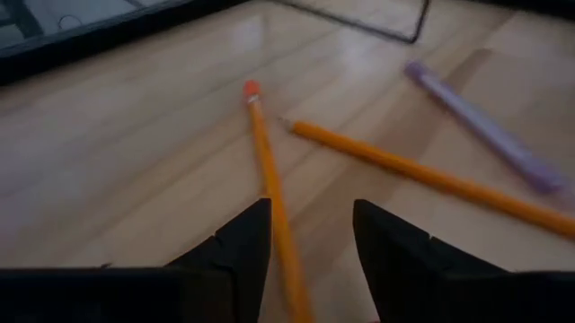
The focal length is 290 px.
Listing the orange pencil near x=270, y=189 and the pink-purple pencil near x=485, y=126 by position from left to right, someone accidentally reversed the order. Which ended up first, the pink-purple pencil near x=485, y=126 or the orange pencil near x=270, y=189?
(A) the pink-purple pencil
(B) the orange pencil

A

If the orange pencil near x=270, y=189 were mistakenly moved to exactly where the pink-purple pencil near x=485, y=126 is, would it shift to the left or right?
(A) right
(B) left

A

